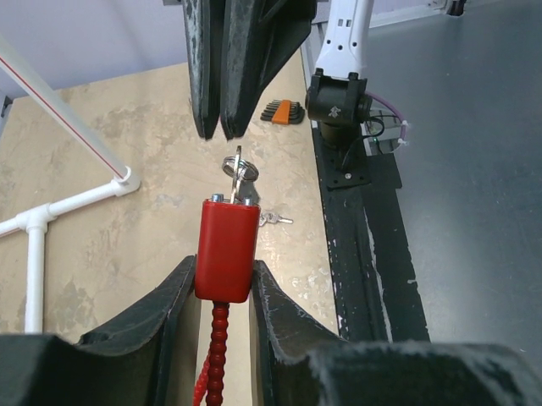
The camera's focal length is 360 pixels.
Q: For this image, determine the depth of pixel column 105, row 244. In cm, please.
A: 62.0
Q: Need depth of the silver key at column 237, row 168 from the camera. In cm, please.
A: 12.3
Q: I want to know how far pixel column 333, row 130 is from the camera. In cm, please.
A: 57.0
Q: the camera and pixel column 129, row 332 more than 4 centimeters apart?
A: yes
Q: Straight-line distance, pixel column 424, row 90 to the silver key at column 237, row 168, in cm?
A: 62.4
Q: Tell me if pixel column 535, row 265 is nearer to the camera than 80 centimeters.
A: yes
